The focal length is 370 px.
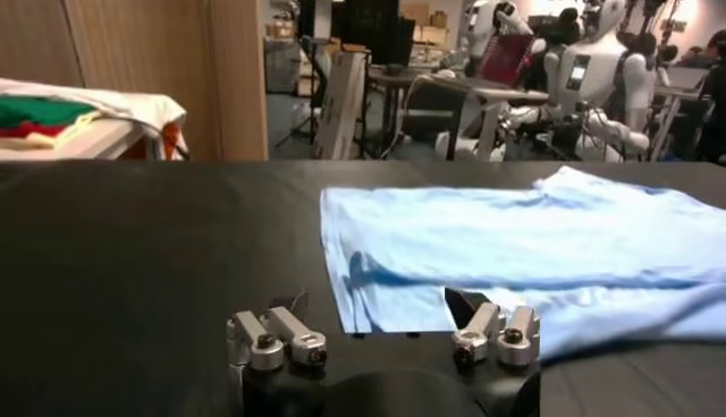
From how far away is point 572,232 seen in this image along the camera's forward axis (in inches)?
16.54

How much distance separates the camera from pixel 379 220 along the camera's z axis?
411 millimetres

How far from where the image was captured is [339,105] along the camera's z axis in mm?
2527

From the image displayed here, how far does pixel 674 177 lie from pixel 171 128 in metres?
1.169

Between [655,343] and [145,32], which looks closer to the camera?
[655,343]

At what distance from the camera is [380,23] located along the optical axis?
2.016 m

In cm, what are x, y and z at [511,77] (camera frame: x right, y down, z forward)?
(67.7, -60.5, 170.0)

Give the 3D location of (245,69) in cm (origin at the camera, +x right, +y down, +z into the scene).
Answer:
(-44.5, -52.8, 140.1)

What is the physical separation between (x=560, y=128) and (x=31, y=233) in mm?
1668

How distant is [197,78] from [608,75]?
1.882 metres

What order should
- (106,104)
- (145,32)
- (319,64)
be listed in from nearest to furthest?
1. (106,104)
2. (145,32)
3. (319,64)

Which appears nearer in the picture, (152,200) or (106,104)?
(152,200)

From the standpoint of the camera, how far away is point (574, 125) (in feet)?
4.912

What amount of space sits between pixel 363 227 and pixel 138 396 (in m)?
0.242

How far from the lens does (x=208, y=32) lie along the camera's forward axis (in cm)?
161.5

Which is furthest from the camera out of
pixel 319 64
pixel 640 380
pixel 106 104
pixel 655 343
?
pixel 319 64

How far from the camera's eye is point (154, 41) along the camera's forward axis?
4.922ft

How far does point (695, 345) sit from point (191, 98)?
1844 millimetres

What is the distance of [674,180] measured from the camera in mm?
629

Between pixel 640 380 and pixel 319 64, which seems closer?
pixel 640 380

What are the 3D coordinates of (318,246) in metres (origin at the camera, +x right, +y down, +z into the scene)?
(-0.043, 0.035, 0.359)

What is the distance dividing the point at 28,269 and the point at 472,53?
2.954 m

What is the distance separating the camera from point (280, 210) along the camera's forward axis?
42.2cm
